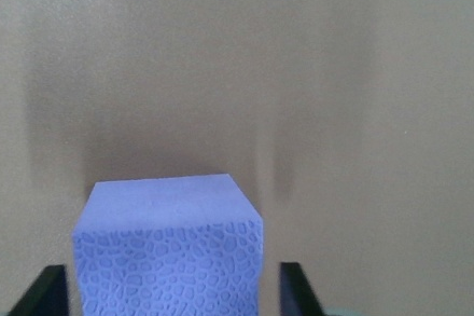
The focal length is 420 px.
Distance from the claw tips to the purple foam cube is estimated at 4.2 centimetres.
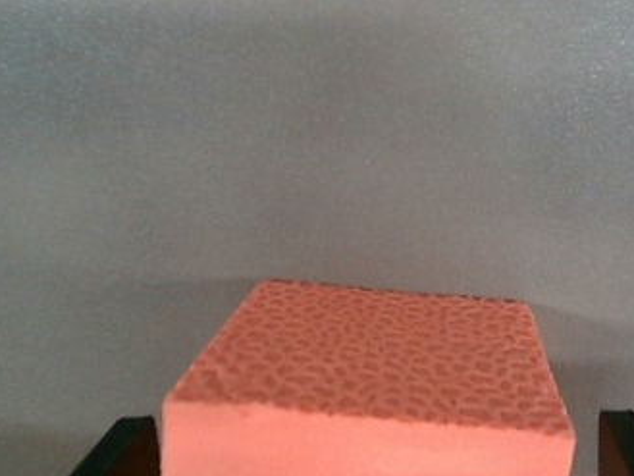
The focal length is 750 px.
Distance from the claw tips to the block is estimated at 6.0 centimetres.
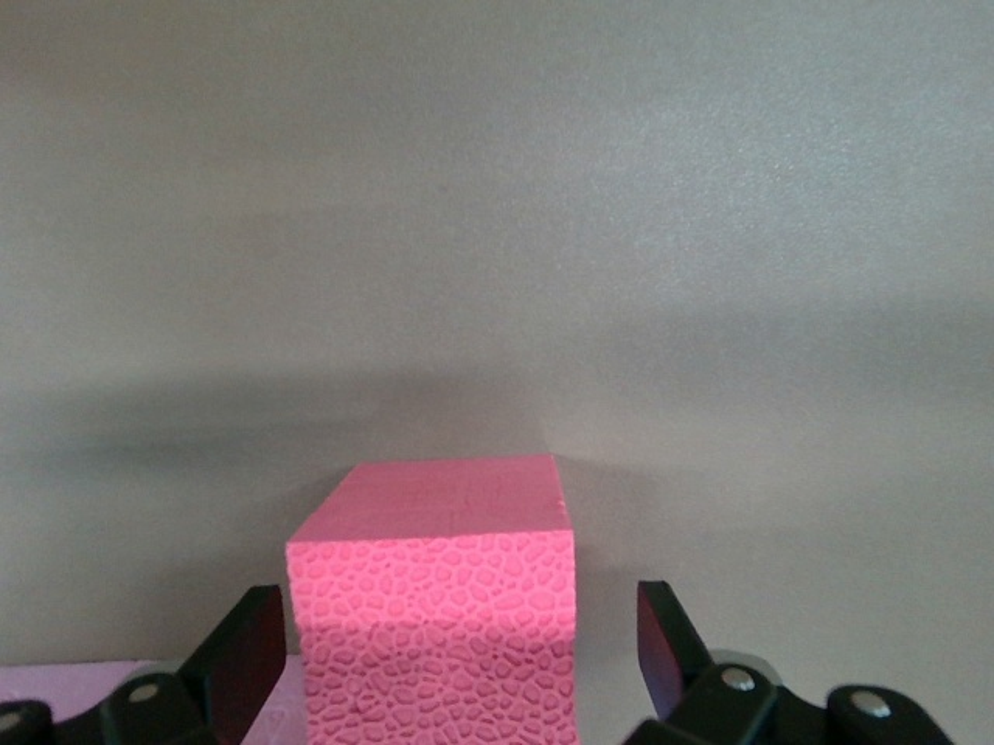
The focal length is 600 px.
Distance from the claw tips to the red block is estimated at 4.9 centimetres.
